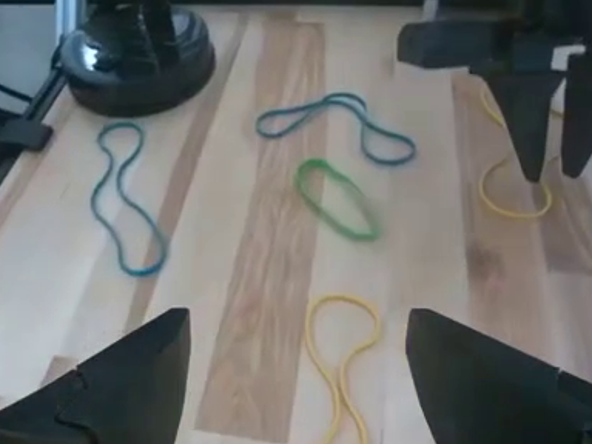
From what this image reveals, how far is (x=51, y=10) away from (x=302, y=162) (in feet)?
1.229

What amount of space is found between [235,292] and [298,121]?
153 mm

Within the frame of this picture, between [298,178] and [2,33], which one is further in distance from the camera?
[2,33]

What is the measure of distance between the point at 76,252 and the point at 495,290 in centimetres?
25.1

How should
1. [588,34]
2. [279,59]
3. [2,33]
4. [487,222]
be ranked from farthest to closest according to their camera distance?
[2,33]
[279,59]
[487,222]
[588,34]

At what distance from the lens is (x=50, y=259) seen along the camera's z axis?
0.996ft

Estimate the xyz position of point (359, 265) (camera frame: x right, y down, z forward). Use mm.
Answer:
(37, 26, 297)

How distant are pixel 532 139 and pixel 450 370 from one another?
0.254 m

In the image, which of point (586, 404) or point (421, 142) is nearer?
point (586, 404)

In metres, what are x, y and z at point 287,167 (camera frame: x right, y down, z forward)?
(-0.006, -0.038, 0.350)

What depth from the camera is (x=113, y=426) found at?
61mm

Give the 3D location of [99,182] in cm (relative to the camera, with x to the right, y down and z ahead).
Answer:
(-13.9, -2.8, 34.4)

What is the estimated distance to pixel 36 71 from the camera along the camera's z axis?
189.6cm

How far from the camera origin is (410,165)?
13.72 inches

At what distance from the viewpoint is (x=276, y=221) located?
12.57 inches

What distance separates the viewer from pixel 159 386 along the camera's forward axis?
8.0 cm

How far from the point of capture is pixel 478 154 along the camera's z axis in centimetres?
35.3

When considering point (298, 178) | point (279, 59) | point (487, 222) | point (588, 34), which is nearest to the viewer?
point (588, 34)

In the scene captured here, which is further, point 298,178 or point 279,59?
point 279,59

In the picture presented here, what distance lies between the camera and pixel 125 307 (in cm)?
28.1

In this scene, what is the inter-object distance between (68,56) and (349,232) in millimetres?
273

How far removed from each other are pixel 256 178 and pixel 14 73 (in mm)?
1974

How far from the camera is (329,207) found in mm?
326
